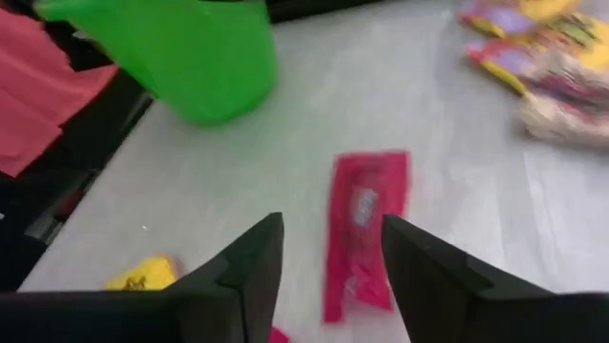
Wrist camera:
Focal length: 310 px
[request] What's the camera's distance to point column 124, row 20 (inches)? Tell me briefly.
[reply] I'd estimate 7.2 inches.
[request] Next, the distance between point column 198, row 119 and point column 242, row 92. (Unit: inches) Tell me briefly.
[reply] Around 1.9 inches.
[request] Distance of point column 198, row 119 from the lens (inches)? Tell me briefly.
[reply] I'd say 10.9 inches.
[request] Which is more close to camera, point column 121, row 16 or point column 123, row 262? Tell me briefly.
[reply] Point column 121, row 16 is closer.
